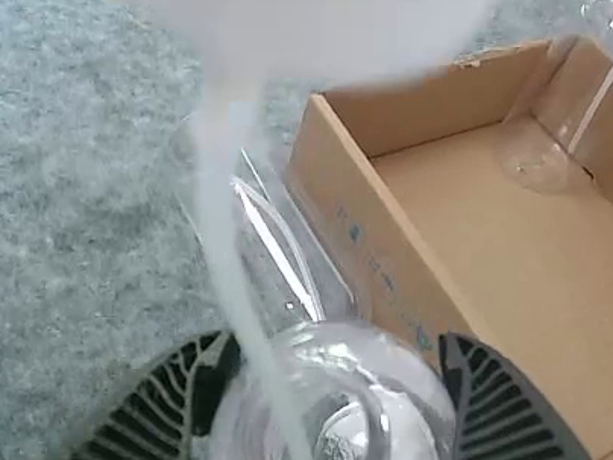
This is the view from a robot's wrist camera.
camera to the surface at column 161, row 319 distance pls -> about 25.5 centimeters
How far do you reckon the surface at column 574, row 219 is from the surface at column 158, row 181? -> about 21.9 centimeters
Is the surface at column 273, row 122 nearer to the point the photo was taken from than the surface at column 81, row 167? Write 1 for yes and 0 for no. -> 0
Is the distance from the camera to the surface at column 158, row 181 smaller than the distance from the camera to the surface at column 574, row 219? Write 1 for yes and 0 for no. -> 1
